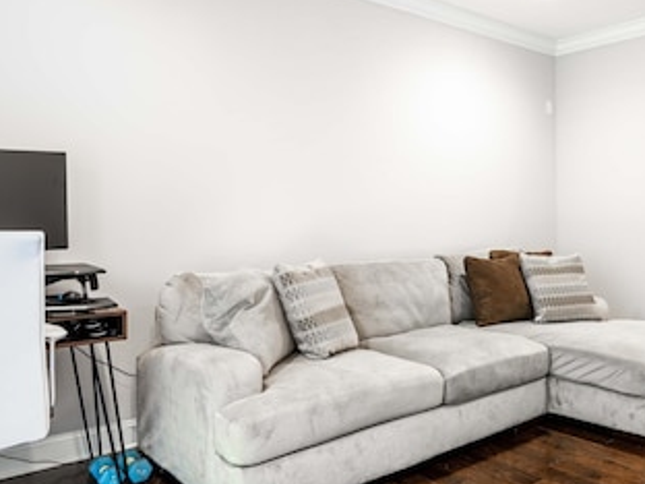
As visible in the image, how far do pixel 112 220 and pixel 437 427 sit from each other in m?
1.77

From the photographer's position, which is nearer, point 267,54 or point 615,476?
point 615,476

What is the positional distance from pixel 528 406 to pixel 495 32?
9.37 ft

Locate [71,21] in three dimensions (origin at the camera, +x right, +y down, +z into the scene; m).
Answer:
(-1.08, -0.98, 3.13)

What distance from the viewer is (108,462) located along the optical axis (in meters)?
2.86

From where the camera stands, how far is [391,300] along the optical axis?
3598mm

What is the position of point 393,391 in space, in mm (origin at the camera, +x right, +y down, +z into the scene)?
(303, 617, 2606)

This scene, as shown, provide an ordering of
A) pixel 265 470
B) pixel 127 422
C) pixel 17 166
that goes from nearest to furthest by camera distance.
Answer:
pixel 265 470 < pixel 17 166 < pixel 127 422

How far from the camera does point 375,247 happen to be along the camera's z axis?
13.4ft

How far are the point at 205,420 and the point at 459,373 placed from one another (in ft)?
3.63

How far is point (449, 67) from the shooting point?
4441 mm

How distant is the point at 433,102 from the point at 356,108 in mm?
673

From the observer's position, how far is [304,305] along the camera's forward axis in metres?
3.02

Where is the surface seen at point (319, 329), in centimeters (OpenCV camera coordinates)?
(0, 41, 300)

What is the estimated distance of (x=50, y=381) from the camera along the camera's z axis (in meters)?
2.30

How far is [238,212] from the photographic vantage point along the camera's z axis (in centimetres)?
354

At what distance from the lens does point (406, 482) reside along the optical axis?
2.68 m

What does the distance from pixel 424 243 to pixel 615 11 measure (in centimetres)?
213

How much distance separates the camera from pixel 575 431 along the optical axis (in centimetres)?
314

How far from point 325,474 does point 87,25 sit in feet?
7.39

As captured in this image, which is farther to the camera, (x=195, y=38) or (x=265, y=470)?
(x=195, y=38)

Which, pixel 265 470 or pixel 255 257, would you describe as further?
pixel 255 257

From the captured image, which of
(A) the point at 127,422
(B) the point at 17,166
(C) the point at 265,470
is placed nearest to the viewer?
(C) the point at 265,470
